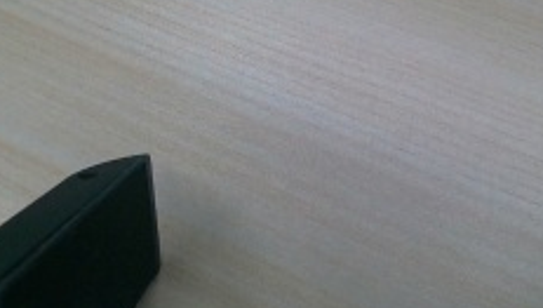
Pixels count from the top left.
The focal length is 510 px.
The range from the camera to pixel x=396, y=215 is 0.099 m.
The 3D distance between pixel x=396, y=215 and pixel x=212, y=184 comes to 0.037 m.
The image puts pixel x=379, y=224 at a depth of 0.098 m.
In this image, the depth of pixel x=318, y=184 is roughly 0.104 m.
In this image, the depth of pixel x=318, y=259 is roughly 0.098 m.
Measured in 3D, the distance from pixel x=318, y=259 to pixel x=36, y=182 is 0.060 m.
